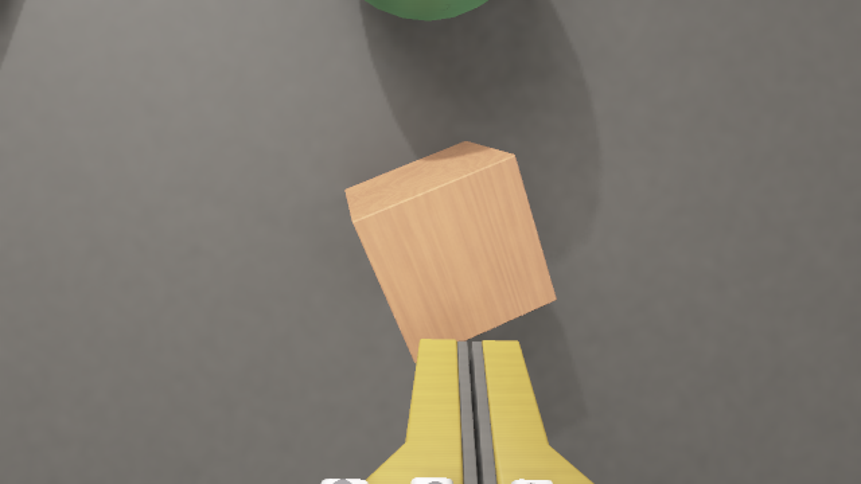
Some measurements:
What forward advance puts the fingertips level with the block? approximately 2.0 centimetres
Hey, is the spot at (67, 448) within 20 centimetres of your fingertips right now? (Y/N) Y
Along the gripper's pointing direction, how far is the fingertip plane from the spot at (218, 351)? approximately 2.9 centimetres
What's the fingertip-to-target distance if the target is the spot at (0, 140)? approximately 13.5 centimetres
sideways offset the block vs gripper left by 0.3 centimetres
